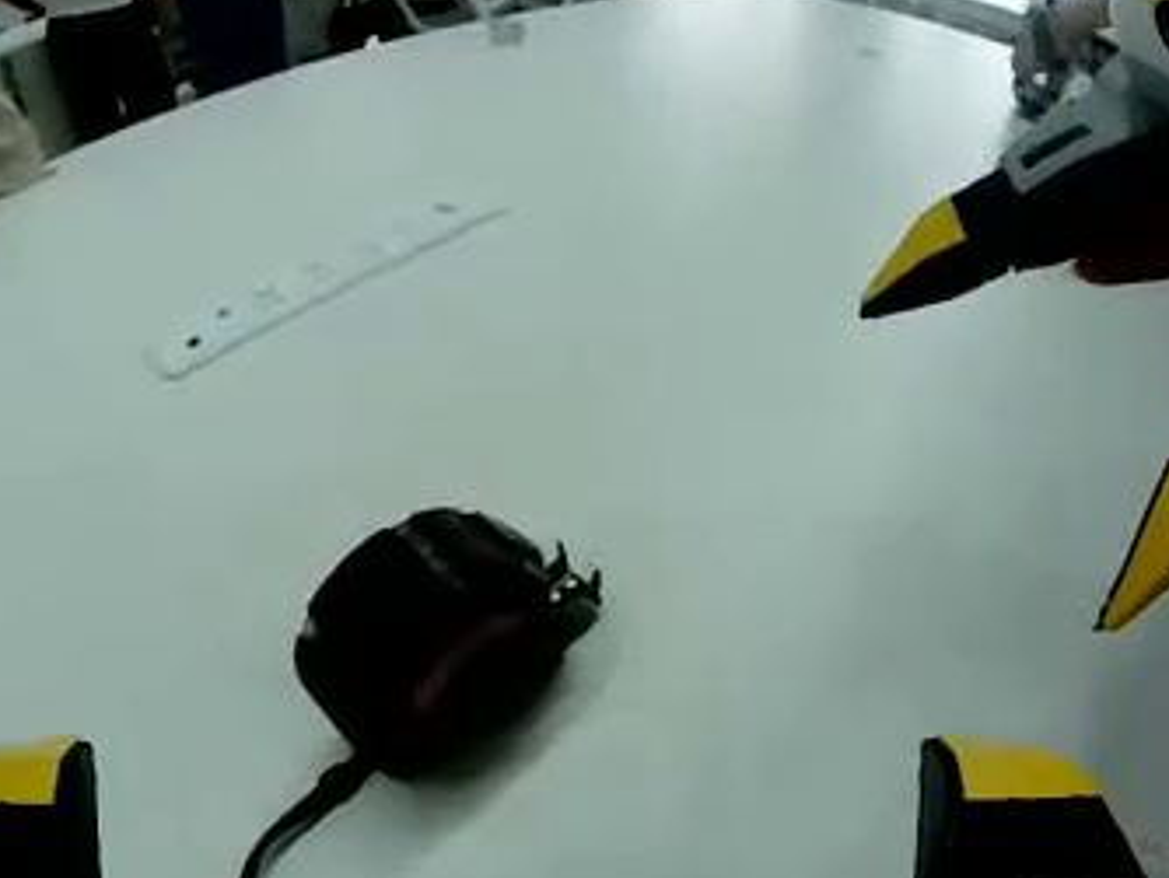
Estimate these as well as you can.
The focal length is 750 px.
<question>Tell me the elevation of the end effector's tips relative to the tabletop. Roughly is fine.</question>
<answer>The tips are 0.14 m up.</answer>
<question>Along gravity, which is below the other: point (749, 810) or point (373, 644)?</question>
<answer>Point (749, 810) is lower.</answer>
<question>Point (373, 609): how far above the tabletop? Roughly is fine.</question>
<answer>It's 0.08 m up.</answer>
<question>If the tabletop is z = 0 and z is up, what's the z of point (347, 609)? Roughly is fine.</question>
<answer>Its height is 0.08 m.</answer>
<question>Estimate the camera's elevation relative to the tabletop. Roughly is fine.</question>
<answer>The camera is at 0.26 m.</answer>
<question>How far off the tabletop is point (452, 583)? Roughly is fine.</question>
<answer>Its height is 0.08 m.</answer>
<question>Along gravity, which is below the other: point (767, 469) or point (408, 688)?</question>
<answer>Point (767, 469) is lower.</answer>
